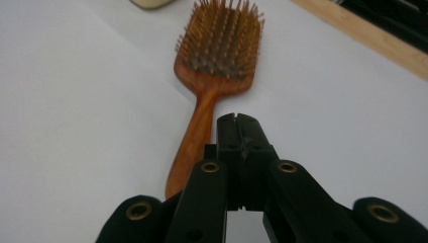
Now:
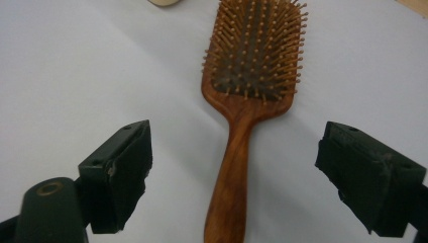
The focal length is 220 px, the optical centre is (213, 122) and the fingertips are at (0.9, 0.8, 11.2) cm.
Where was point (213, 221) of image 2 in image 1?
[176, 172]
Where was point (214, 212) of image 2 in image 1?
[177, 165]
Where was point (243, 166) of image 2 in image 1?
[207, 128]
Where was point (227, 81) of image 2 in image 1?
[196, 62]
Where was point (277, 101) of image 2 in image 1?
[238, 80]
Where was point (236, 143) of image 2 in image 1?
[201, 109]
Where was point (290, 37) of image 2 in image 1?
[248, 34]
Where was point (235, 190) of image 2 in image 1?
[198, 147]
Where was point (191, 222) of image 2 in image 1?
[155, 178]
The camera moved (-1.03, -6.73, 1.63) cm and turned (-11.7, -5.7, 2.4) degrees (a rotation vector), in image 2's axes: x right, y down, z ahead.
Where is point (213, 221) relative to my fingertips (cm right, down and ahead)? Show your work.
Same point in image 1: (176, 172)
Lens distortion: small
With the camera's turn undone = (176, 172) rotated by (11.7, 5.7, -2.4) degrees = (200, 127)
Shift in y = 127 - 221 = -94 px
Pixels from centre = 127 - 122 = 5 px
Depth = (focal length * move down - pixels from centre * move ahead) / shift = (220 * (-6.73) - 5 * 1.63) / (-94) = (-1480.6 - 8.15) / (-94) = -1488.75 / (-94) = 15.8 cm
Right of the camera = (x - centre x) * depth / focal length = (213 - 213) * 15.8 / 220 = 0.0 cm
Down from the camera = (y - centre y) * depth / focal length = (221 - 122) * 15.8 / 220 = 7.1 cm
From the fingertips = (right, down, depth) - fingertips = (0.0, 7.1, 15.8) - (0.9, 0.8, 11.2) = (-0.9, 6.3, 4.6) cm
Would closing now pinch that exact spot? no
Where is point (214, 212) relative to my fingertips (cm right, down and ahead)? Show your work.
Same point in image 1: (177, 165)
Lens distortion: small
With the camera's turn undone = (177, 165) rotated by (11.7, 5.7, -2.4) degrees = (201, 120)
Shift in y = 120 - 212 = -92 px
Pixels from centre = 120 - 122 = -2 px
Depth = (focal length * move down - pixels from centre * move ahead) / shift = (220 * (-6.73) - (-2) * 1.63) / (-92) = (-1480.6 - (-3.26)) / (-92) = -1477.34 / (-92) = 16.1 cm
Right of the camera = (x - centre x) * depth / focal length = (214 - 213) * 16.1 / 220 = 0.1 cm
Down from the camera = (y - centre y) * depth / focal length = (212 - 122) * 16.1 / 220 = 6.6 cm
From the fingertips = (right, down, depth) - fingertips = (0.1, 6.6, 16.1) - (0.9, 0.8, 11.2) = (-0.8, 5.8, 4.9) cm
Would closing now pinch that exact spot? no
